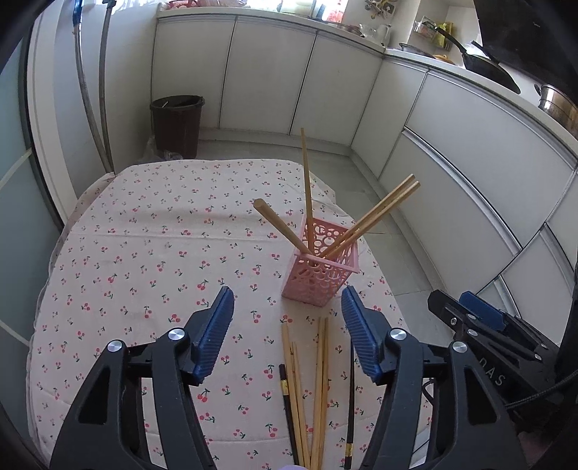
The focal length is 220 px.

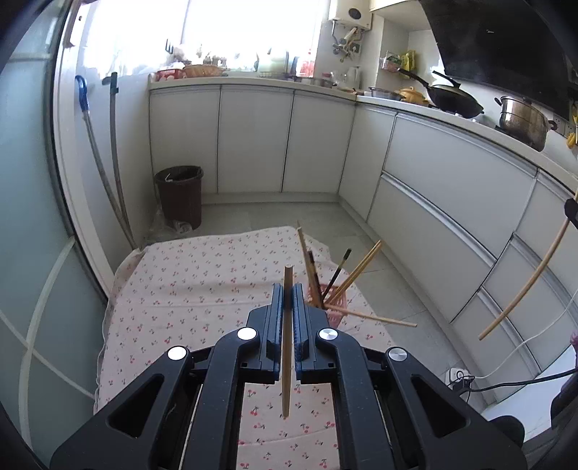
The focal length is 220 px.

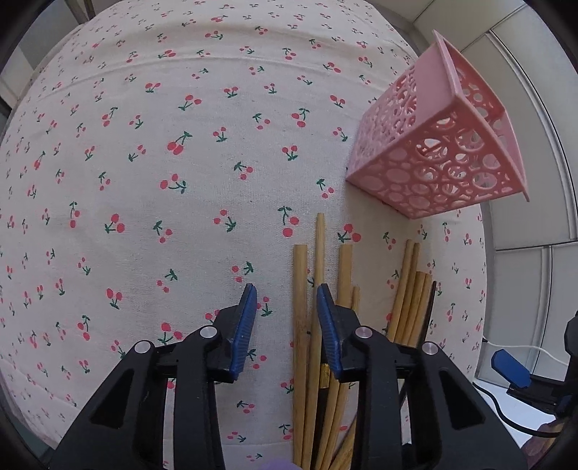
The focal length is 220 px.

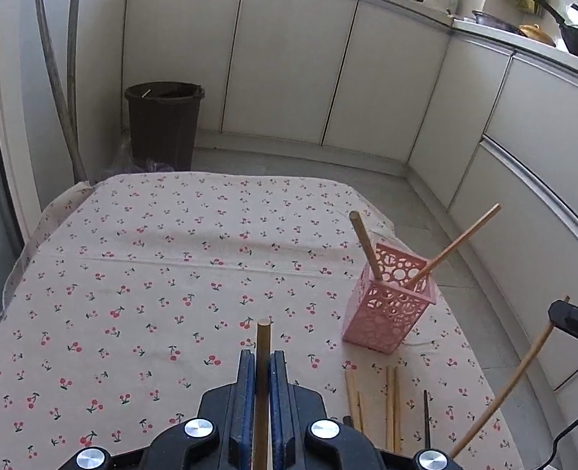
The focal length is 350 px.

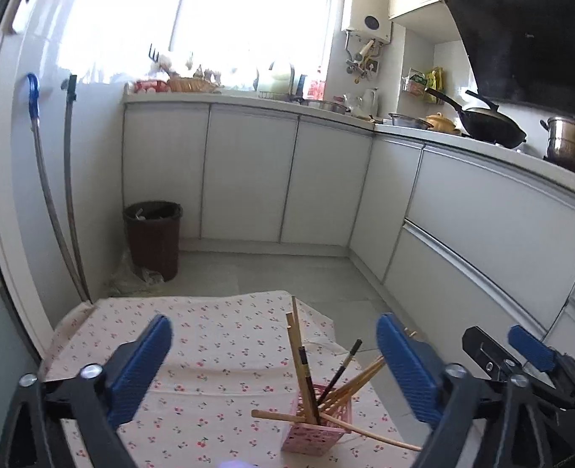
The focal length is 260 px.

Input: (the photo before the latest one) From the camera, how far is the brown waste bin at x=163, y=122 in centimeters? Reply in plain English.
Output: The image puts the brown waste bin at x=163, y=122 at a depth of 94.0 cm.
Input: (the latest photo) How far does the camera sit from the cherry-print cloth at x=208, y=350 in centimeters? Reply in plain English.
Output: The cherry-print cloth at x=208, y=350 is at a depth of 43.2 cm.
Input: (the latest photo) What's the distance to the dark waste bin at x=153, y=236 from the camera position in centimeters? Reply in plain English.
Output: The dark waste bin at x=153, y=236 appears at a camera distance of 88.1 cm.
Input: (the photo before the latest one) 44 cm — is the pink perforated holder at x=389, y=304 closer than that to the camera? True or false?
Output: true
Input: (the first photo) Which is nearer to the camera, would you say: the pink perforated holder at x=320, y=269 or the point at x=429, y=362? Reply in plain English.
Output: Of the pink perforated holder at x=320, y=269 and the point at x=429, y=362, the one in front from the camera's view is the point at x=429, y=362.
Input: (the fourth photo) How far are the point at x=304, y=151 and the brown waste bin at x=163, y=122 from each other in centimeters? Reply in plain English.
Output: The vector from the point at x=304, y=151 to the brown waste bin at x=163, y=122 has a length of 61.5 cm.
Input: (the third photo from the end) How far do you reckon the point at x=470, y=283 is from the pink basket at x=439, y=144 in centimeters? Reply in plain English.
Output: Taking depth into account, the point at x=470, y=283 and the pink basket at x=439, y=144 are 18.2 cm apart.
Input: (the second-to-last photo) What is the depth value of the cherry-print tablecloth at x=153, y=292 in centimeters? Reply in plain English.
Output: Along the camera's viewing axis, the cherry-print tablecloth at x=153, y=292 is 38.5 cm out.
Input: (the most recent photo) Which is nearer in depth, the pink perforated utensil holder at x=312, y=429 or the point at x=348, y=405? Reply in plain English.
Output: Comparing how far the pink perforated utensil holder at x=312, y=429 and the point at x=348, y=405 are from the camera, the nearer is the pink perforated utensil holder at x=312, y=429.
